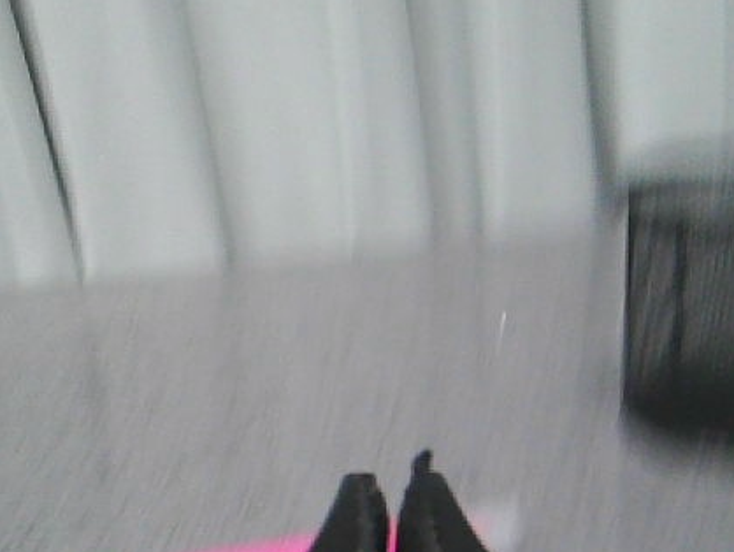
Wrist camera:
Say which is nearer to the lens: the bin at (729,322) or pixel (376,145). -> The bin at (729,322).
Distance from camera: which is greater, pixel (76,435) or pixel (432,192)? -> That would be pixel (432,192).
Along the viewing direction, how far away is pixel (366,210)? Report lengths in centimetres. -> Roughly 66 centimeters from the viewpoint.
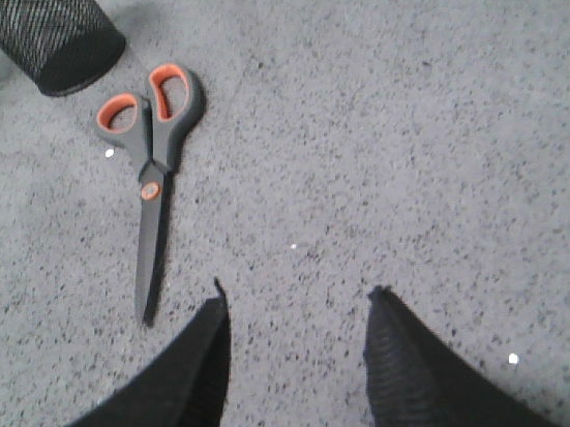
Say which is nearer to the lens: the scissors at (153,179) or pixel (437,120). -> Pixel (437,120).
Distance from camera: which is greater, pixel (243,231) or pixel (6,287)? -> That would be pixel (6,287).
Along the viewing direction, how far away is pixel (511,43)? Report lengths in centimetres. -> Roughly 27 centimeters from the viewpoint.
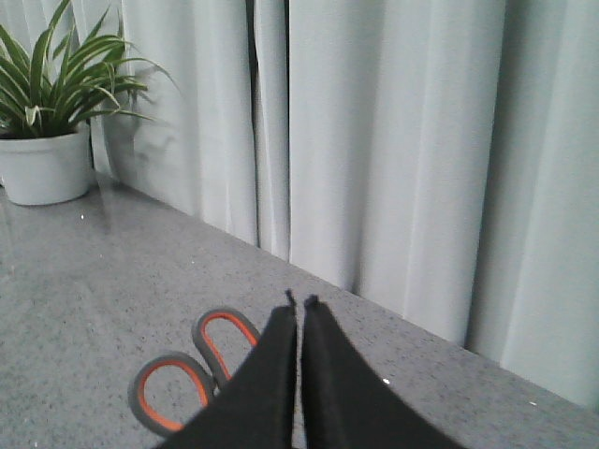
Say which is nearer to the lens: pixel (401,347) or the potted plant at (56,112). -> Pixel (401,347).
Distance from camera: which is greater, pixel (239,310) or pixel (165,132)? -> That would be pixel (165,132).
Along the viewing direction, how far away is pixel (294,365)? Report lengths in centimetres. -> Roughly 9 centimeters from the viewpoint.
